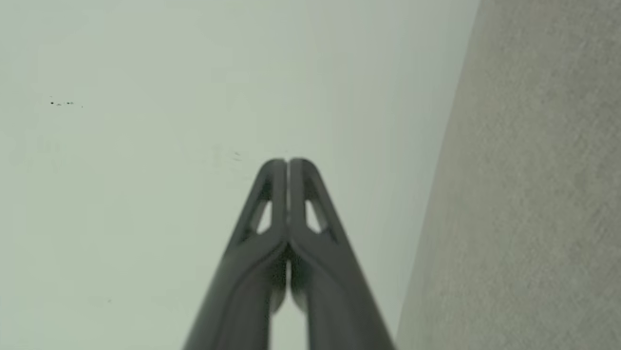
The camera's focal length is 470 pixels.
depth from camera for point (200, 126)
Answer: 26.4 inches.
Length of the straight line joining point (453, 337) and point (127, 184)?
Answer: 20.6 inches.
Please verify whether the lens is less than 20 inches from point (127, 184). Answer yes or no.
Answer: No.
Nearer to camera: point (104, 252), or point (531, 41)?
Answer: Point (531, 41).
